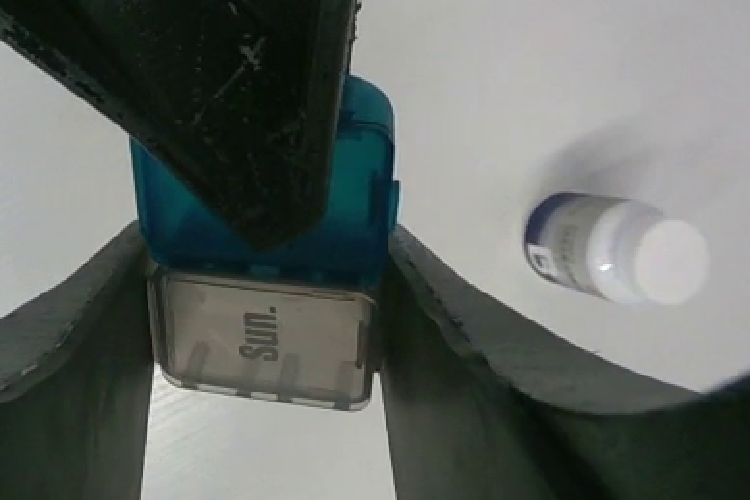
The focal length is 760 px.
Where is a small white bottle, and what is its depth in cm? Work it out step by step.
Position in the image: (612, 250)
Opposite edges: (528, 221), (705, 276)
Span in the image = √((705 − 528)² + (276 − 221)²) = 185 px
True span ≈ 8.9 cm
Distance from the camera = focal length × true span ÷ span in the image = 760 × 8.9 ÷ 185 = 36.6 cm
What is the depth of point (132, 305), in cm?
11.3
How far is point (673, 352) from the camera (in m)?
0.43
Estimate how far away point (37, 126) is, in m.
0.36
